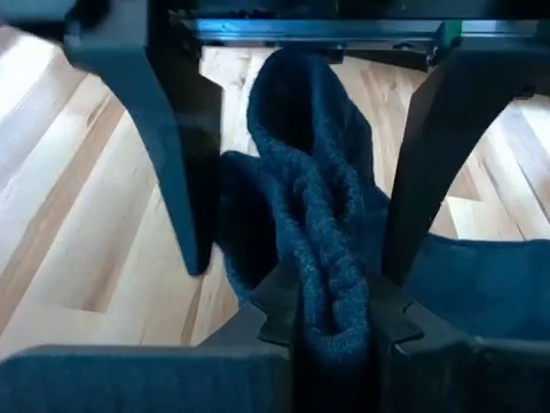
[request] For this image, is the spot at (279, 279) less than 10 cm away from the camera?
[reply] Yes
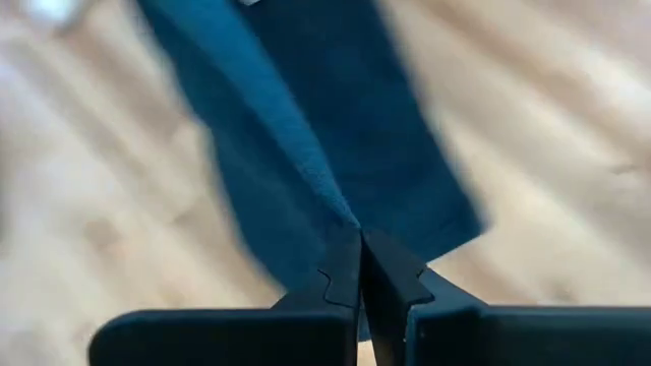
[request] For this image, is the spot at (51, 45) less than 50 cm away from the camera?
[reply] Yes
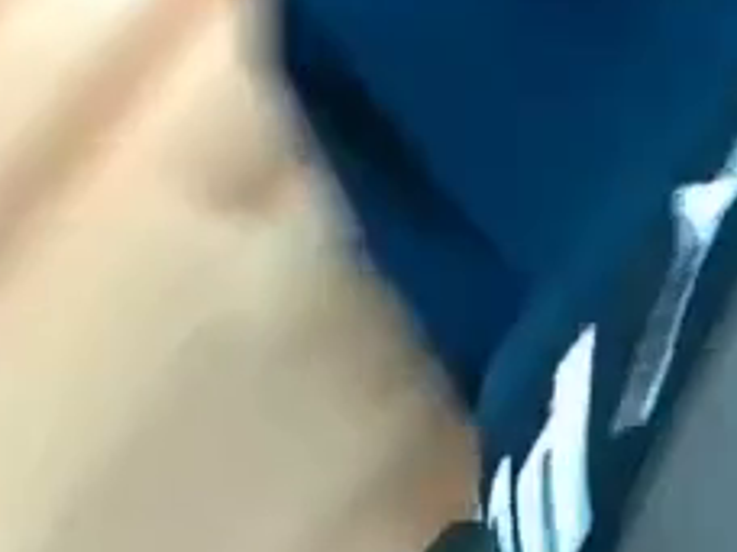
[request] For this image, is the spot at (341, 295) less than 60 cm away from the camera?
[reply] Yes
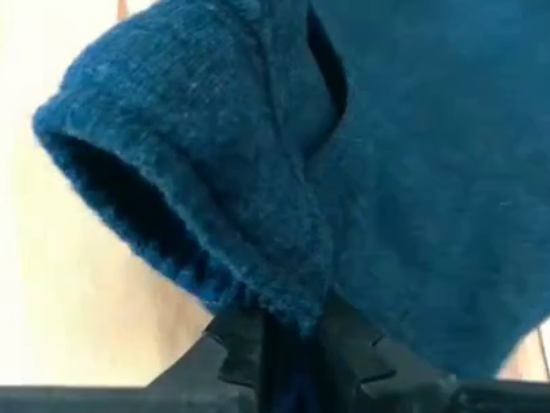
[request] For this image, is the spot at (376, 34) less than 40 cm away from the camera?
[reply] Yes
